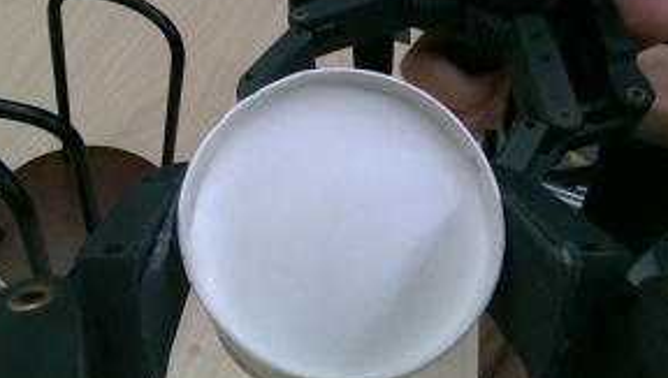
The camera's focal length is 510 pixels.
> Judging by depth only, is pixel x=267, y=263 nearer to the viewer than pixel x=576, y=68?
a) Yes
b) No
a
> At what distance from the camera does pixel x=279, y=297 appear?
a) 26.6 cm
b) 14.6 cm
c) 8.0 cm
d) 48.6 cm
c
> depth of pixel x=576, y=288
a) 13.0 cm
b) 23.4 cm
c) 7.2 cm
c
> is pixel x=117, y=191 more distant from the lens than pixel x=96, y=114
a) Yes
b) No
b
